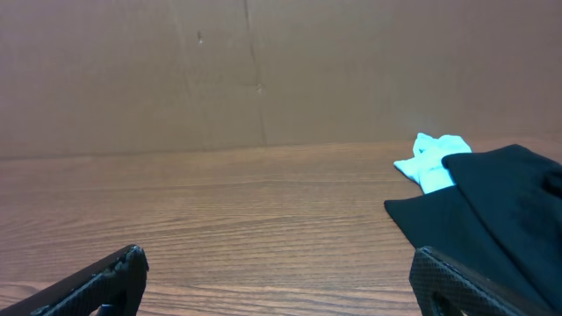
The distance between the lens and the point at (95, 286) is 6.9 cm.
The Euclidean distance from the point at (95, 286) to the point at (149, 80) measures 61.5 cm.
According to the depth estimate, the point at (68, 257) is 37.9 cm from the camera.
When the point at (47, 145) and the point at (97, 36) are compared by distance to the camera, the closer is the point at (97, 36).
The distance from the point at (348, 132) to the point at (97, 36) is 55.5 cm.
